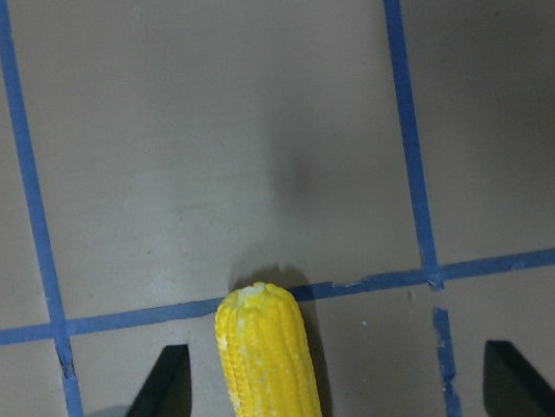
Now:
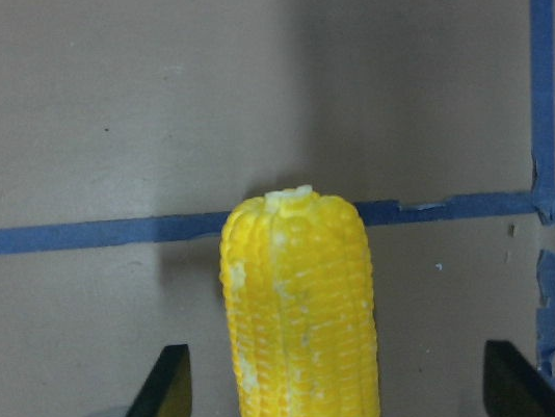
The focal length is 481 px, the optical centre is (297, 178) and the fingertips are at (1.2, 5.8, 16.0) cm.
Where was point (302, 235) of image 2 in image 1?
[254, 319]
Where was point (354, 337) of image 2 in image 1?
[292, 376]
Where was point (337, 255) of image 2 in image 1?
[276, 329]
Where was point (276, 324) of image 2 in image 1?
[244, 371]
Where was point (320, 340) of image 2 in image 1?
[270, 379]
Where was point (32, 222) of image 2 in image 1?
[111, 311]
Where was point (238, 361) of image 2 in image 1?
[230, 393]
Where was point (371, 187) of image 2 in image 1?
[313, 274]
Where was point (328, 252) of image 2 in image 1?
[270, 327]
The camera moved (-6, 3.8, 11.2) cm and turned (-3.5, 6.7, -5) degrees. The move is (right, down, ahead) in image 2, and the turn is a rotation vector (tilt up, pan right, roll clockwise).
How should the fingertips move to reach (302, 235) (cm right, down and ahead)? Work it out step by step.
Same point in image 1: (254, 319)
Lens distortion: small
Corrected for the turn = (254, 319) rotated by (3.5, -6.7, 5) degrees = (187, 283)
Disparity in x = 187 - 302 = -115 px
Pixels from centre = 187 - 297 = -110 px
Depth = (focal length * move right - pixels from centre * move ahead) / disparity = (481 * (-6) - (-110) * 11.2) / (-115) = (-2886 - (-1232)) / (-115) = -1654 / (-115) = 14.4 cm
Right of the camera = (x - centre x) * depth / focal length = (302 - 297) * 14.4 / 481 = 0.1 cm
Down from the camera = (y - centre y) * depth / focal length = (235 - 178) * 14.4 / 481 = 1.7 cm
From the fingertips = (right, down, depth) - fingertips = (0.1, 1.7, 14.4) - (1.2, 5.8, 16.0) = (-1.1, -4.1, -1.6) cm
Between the fingers? no
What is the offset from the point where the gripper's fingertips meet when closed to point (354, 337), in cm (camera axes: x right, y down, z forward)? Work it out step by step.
Same point in image 1: (292, 376)
Lens distortion: small
Corrected for the turn = (292, 376) rotated by (3.5, -6.7, 5) degrees = (220, 341)
Disparity in x = 220 - 354 = -134 px
Pixels from centre = 220 - 297 = -77 px
Depth = (focal length * move right - pixels from centre * move ahead) / disparity = (481 * (-6) - (-77) * 11.2) / (-134) = (-2886 - (-862.4)) / (-134) = -2023.6 / (-134) = 15.1 cm
Right of the camera = (x - centre x) * depth / focal length = (354 - 297) * 15.1 / 481 = 1.8 cm
Down from the camera = (y - centre y) * depth / focal length = (337 - 178) * 15.1 / 481 = 5.0 cm
From the fingertips = (right, down, depth) - fingertips = (1.8, 5.0, 15.1) - (1.2, 5.8, 16.0) = (0.6, -0.8, -0.9) cm
Between the fingers? yes
